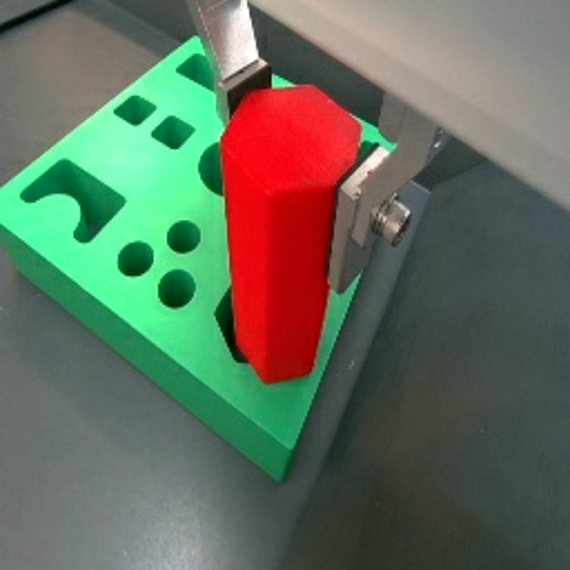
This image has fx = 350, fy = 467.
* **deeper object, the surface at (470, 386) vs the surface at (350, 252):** The surface at (470, 386)
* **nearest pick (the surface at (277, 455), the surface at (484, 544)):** The surface at (484, 544)
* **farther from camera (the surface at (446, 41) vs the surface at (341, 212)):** The surface at (341, 212)
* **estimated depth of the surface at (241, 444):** 205 mm
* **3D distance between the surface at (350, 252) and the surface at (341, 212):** 14 mm
